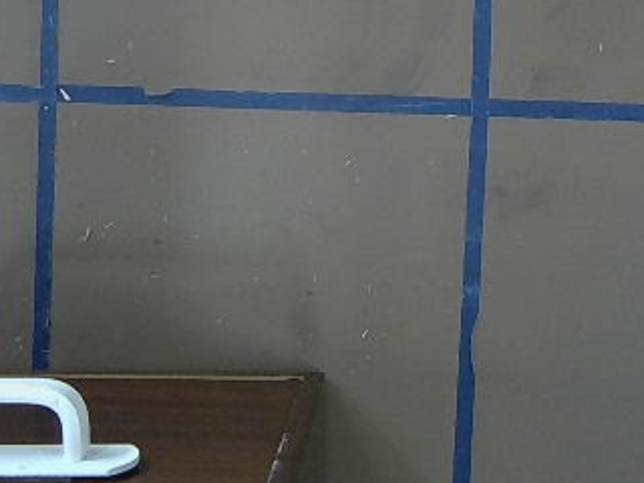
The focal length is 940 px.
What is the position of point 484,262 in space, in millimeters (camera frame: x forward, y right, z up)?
(529, 92, -12)

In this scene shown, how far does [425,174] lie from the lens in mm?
525

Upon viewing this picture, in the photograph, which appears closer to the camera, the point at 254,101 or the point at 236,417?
the point at 236,417

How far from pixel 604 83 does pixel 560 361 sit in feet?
0.52

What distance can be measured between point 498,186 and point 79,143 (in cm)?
23.8

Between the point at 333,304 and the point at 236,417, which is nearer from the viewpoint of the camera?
the point at 236,417

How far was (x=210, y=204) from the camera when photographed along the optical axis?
1.752 feet

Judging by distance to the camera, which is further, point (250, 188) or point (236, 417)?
point (250, 188)

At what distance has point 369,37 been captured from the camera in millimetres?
519

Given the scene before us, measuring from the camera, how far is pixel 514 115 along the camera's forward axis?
1.702ft

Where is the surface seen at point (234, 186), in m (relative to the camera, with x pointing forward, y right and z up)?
(0.532, -0.049, 0.032)

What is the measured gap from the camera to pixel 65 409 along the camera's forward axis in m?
0.42

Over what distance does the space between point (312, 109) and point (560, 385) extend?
211mm

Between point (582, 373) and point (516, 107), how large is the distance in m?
0.16

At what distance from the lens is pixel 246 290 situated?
21.18 inches

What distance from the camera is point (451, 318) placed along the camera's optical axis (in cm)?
53.3

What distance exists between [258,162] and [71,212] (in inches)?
4.36

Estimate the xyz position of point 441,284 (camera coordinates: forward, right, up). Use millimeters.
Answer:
(531, 68, -24)

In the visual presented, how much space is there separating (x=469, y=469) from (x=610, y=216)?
0.17 meters

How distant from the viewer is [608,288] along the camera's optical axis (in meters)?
0.53

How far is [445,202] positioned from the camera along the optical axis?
526 millimetres
